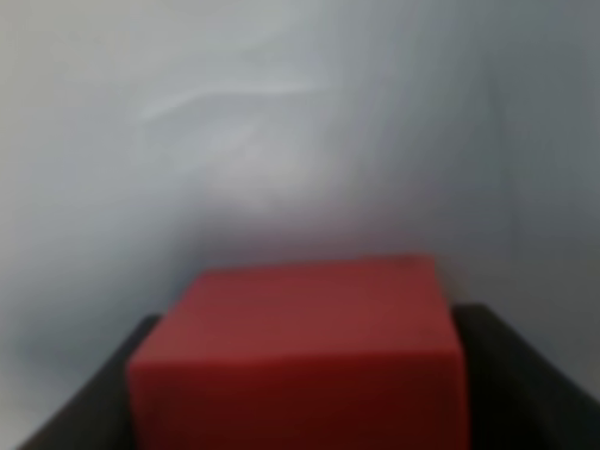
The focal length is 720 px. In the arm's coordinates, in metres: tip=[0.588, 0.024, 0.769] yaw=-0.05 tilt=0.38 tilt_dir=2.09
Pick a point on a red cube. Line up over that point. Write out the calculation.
Red cube: at (294, 350)
Spot straight below the gripper: (299, 345)
Offset right in the picture: about 0.002 m
Offset up in the picture: about 0.006 m
Picture right, in the arm's axes = (cos(yaw), sin(yaw)) = (cos(-0.05), sin(-0.05)) = (0.999, -0.050)
Picture up, in the arm's axes = (-sin(yaw), cos(yaw)) = (0.050, 0.999)
Move = offset right * picture right + offset up * picture up = 0.002 * (0.999, -0.050) + 0.006 * (0.050, 0.999) = (0.002, 0.006) m
Target = tip + move = (0.588, 0.024) + (0.002, 0.006) = (0.590, 0.030) m
Distance to move = sqrt(0.002^2 + 0.006^2) = 0.006 m
Lined up to begin with (within 0.02 m)? 0.006 < 0.02, so yes
